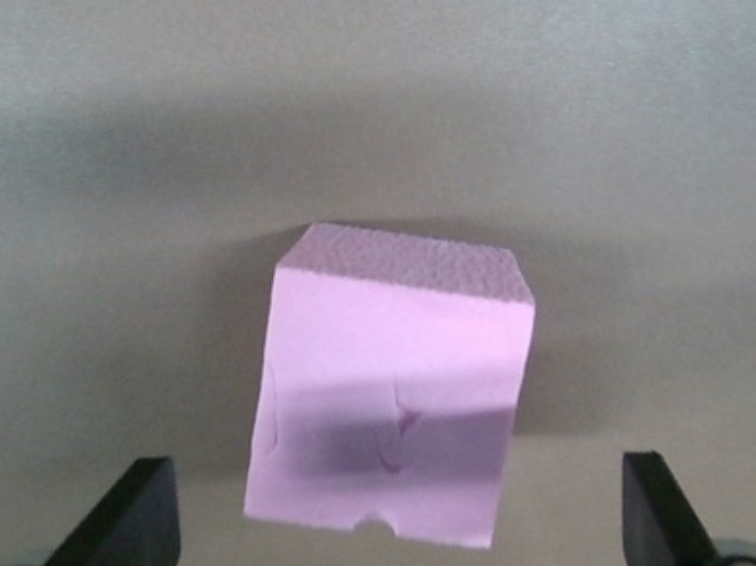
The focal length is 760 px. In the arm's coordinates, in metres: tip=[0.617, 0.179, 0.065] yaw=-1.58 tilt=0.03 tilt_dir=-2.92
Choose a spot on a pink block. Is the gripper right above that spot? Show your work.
Pink block: at (397, 340)
Going straight down, the gripper lands at: (405, 430)
Offset right in the image ~ -0.002 m
Offset up in the image ~ 0.023 m
Image right, in the arm's axes = (cos(yaw), sin(yaw)) = (cos(-1.58), sin(-1.58)) = (-0.009, -1.000)
Image up, in the arm's axes = (-sin(yaw), cos(yaw)) = (1.000, -0.009)
Move = offset right * image right + offset up * image up = -0.002 * (-0.009, -1.000) + 0.023 * (1.000, -0.009) = (0.023, 0.002) m
New position = tip + move = (0.617, 0.179) + (0.023, 0.002) = (0.640, 0.181) m
Distance to move = sqrt(0.023**2 + 0.002**2) = 0.023 m
Lined up (within 0.02 m)? 0.023 >= 0.02, so no
